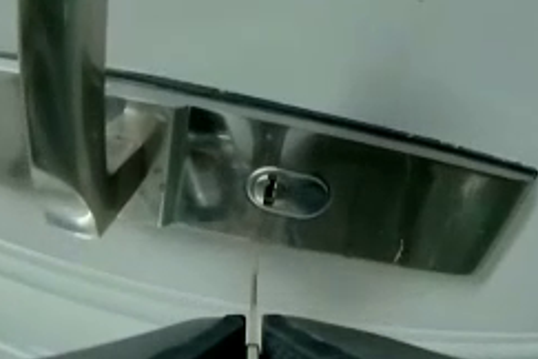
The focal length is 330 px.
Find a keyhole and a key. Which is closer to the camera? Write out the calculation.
Keyhole: at (284, 189), depth ≈ 15.4 cm
Key: at (251, 284), depth ≈ 19.4 cm
Comparison: 15.4 < 19.4
Closer to the camera: keyhole
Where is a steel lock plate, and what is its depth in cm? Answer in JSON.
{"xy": [417, 204], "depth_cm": 15.9}
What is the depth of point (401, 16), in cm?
12.7
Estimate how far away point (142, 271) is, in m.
0.194
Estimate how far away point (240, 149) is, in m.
0.146
